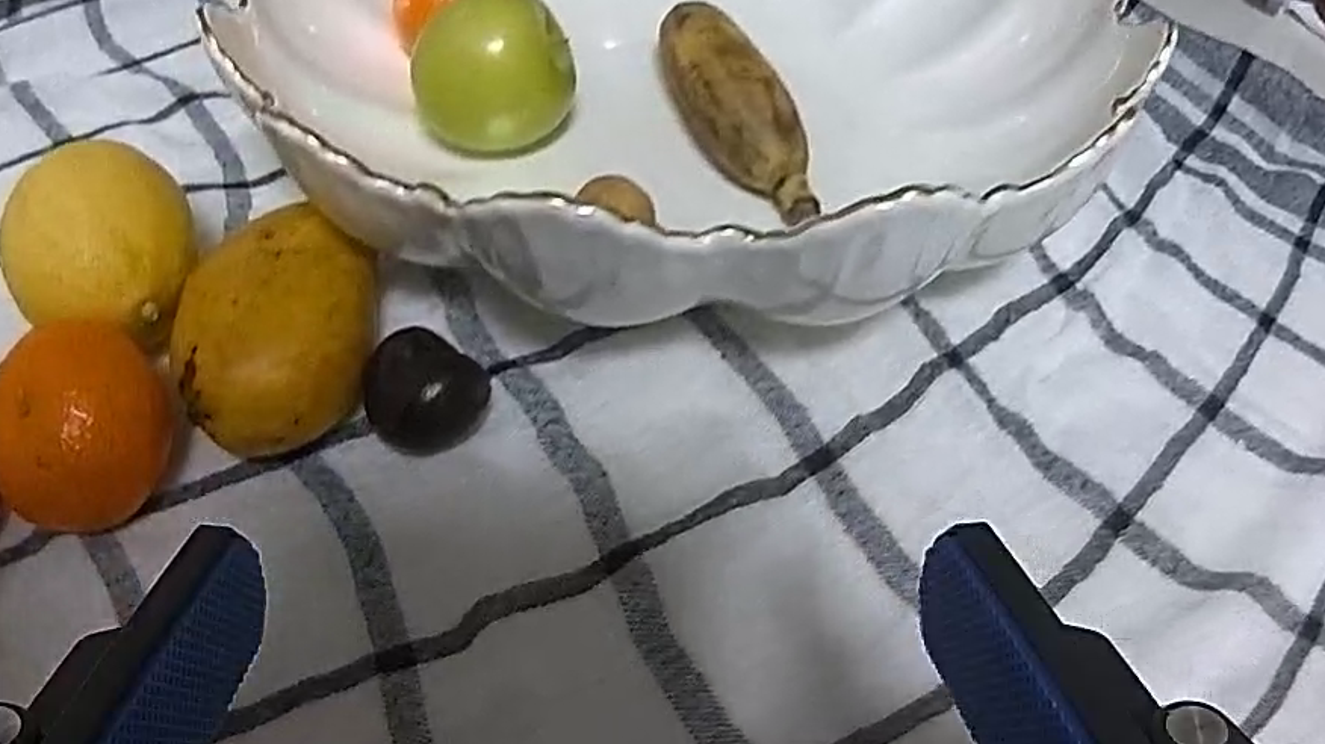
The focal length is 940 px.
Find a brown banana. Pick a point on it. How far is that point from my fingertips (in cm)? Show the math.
Where the fingertips would meet: at (597, 532), depth ≈ 12.9 cm
Brown banana: at (737, 106), depth ≈ 25.8 cm
Ahead = object depth − fingertip depth = 25.8 − 12.9 = 12.9 cm
Right of the fingertips ≈ 4.0 cm
Down from the fingertips ≈ -8.4 cm
Distance = √(ahead² + right² + down²) = √(12.9² + 4.0² + (-8.4)²) = 15.9 cm
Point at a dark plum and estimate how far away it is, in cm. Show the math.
Location: (427, 389)
Edge pixels: (368, 359), (472, 431)
Apparent size = √((472 − 368)² + (431 − 359)²) = 126 px
Actual size ≈ 2.8 cm
Depth = focal length × actual size ÷ apparent size = 940 × 2.8 ÷ 126 = 20.9 cm
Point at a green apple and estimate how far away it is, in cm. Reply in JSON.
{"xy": [495, 71], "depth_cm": 25.3}
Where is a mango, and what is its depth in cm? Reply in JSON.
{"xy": [276, 328], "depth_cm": 19.1}
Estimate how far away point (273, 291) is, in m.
0.198
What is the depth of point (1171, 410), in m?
0.210
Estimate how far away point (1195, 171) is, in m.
0.288
